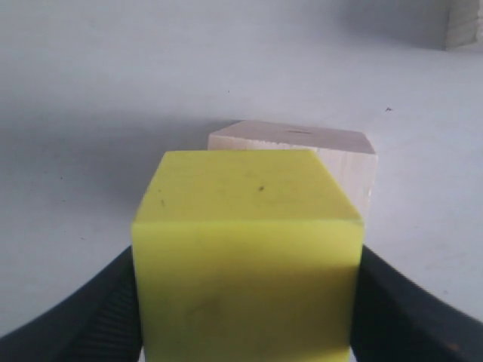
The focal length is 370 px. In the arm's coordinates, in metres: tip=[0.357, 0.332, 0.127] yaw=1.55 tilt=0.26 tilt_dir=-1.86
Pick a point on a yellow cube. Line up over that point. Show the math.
Yellow cube: at (246, 256)
Going straight down, the gripper lands at: (244, 270)
Gap right in the picture: about 0.006 m
Gap up in the picture: about 0.020 m
Picture right, in the arm's axes = (cos(yaw), sin(yaw)) = (cos(1.55), sin(1.55)) = (0.021, 1.000)
Picture up, in the arm's axes = (-sin(yaw), cos(yaw)) = (-1.000, 0.021)
Move = gap right * picture right + gap up * picture up = 0.006 * (0.021, 1.000) + 0.020 * (-1.000, 0.021) = (-0.020, 0.006) m
New position = tip + move = (0.357, 0.332) + (-0.020, 0.006) = (0.337, 0.338) m
Distance to move = sqrt((-0.020)^2 + 0.006^2) = 0.021 m
Lined up to begin with (within 0.02 m)? 0.021 >= 0.02, so no
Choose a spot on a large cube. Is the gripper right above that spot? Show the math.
Large cube: at (333, 151)
Going straight down, the gripper lands at: (244, 270)
Gap right in the picture: about 0.025 m
Gap up in the picture: about 0.026 m
Picture right, in the arm's axes = (cos(yaw), sin(yaw)) = (cos(1.55), sin(1.55)) = (0.021, 1.000)
Picture up, in the arm's axes = (-sin(yaw), cos(yaw)) = (-1.000, 0.021)
Move = gap right * picture right + gap up * picture up = 0.025 * (0.021, 1.000) + 0.026 * (-1.000, 0.021) = (-0.025, 0.026) m
New position = tip + move = (0.357, 0.332) + (-0.025, 0.026) = (0.332, 0.358) m
Distance to move = sqrt((-0.025)^2 + 0.026^2) = 0.036 m
Lined up (within 0.02 m)? 0.036 >= 0.02, so no
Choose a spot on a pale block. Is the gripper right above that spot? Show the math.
Pale block: at (465, 27)
Going straight down, the gripper lands at: (244, 270)
Gap right in the picture: about 0.085 m
Gap up in the picture: about 0.083 m
Picture right, in the arm's axes = (cos(yaw), sin(yaw)) = (cos(1.55), sin(1.55)) = (0.021, 1.000)
Picture up, in the arm's axes = (-sin(yaw), cos(yaw)) = (-1.000, 0.021)
Move = gap right * picture right + gap up * picture up = 0.085 * (0.021, 1.000) + 0.083 * (-1.000, 0.021) = (-0.081, 0.087) m
New position = tip + move = (0.357, 0.332) + (-0.081, 0.087) = (0.276, 0.419) m
Distance to move = sqrt((-0.081)^2 + 0.087^2) = 0.119 m
Lined up (within 0.02 m)? 0.119 >= 0.02, so no
